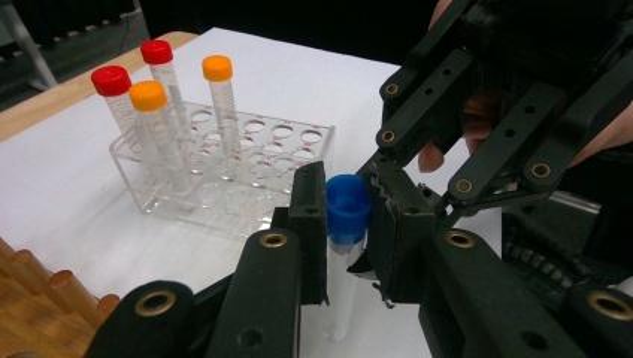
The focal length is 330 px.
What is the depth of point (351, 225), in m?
0.090
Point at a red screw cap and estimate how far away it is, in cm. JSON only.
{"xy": [111, 78], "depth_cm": 20.0}
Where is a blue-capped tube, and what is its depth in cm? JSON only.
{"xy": [345, 190], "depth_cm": 9.4}
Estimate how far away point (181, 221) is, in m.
0.281
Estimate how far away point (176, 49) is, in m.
0.524
